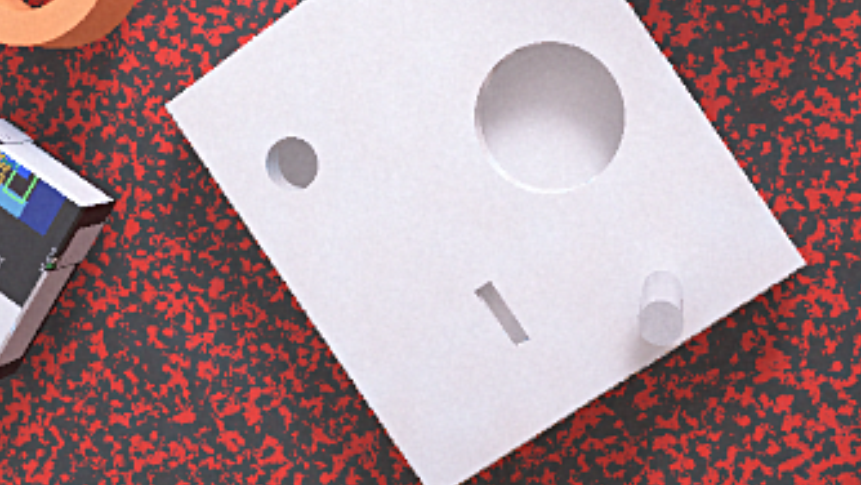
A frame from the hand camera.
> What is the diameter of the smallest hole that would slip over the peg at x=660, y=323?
1 cm
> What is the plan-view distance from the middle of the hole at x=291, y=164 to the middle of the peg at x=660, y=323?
9 cm
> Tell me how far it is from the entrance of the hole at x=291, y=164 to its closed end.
1 cm
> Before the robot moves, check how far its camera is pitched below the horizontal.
76 degrees
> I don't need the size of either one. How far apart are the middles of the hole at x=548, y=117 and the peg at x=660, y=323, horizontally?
5 cm
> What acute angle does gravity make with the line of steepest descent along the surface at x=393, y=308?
90 degrees
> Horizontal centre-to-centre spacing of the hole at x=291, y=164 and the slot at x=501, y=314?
6 cm
